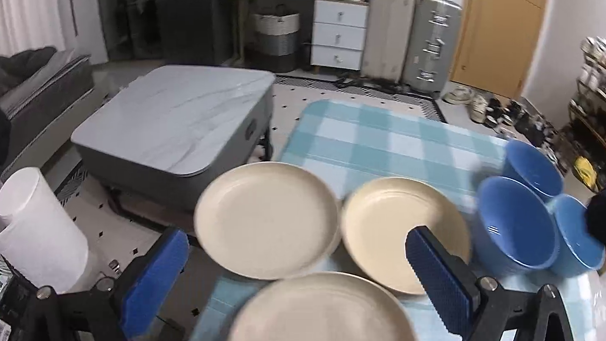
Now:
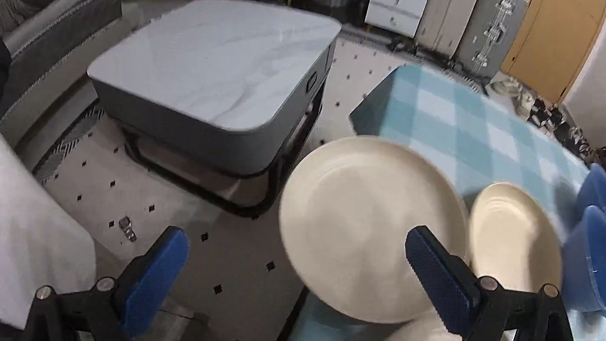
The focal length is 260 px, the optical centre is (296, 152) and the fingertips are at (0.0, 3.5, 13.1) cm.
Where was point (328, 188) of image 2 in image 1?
[228, 203]
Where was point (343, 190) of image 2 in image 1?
[242, 203]
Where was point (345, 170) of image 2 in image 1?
[239, 188]
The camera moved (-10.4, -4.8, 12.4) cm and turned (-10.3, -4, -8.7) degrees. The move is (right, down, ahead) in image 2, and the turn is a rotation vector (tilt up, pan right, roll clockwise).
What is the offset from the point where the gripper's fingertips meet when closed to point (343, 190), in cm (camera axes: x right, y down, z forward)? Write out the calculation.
In image 1: (242, 203)
Lens distortion: small
Without the rotation = (242, 203) rotated by (10.3, 4, 8.7) degrees = (258, 148)
Shift in x = 258 - 343 = -85 px
Pixels from centre = 258 - 296 = -38 px
Depth = (focal length * move right - pixels from centre * move ahead) / shift = (260 * (-10.4) - (-38) * 12.4) / (-85) = (-2704 - (-471.2)) / (-85) = -2232.8 / (-85) = 26.3 cm
Right of the camera: about 4.7 cm
Down from the camera: about 4.0 cm
From the fingertips = (right, down, depth) - fingertips = (4.7, 4.0, 26.3) - (0.0, 3.5, 13.1) = (4.7, 0.5, 13.2) cm
Between the fingers? no
